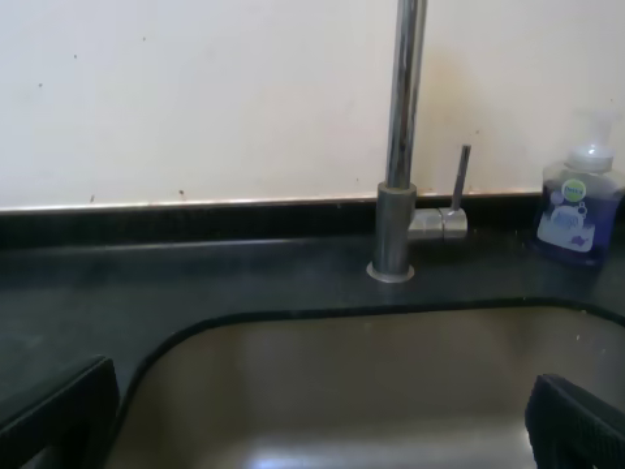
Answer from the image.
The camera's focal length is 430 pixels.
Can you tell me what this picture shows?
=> A metal sink set in a dark countertop, with a tall faucet and a pump bottle of purple liquid against a white wall, and two dark gripper fingers at the lower corners.
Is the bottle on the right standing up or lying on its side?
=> Standing upright
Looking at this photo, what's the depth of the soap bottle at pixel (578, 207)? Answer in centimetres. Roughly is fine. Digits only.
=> 44
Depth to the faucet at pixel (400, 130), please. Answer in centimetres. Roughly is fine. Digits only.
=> 37
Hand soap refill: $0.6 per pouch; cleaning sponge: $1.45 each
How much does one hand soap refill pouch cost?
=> $0.6
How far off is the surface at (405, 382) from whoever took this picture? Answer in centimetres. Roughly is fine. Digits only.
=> 39
